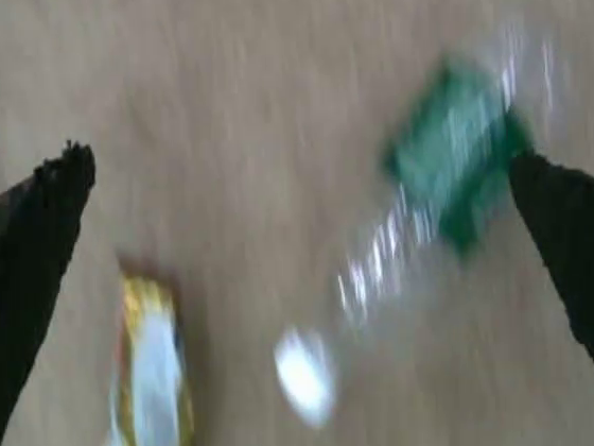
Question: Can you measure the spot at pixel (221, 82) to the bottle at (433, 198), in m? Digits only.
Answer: 0.169

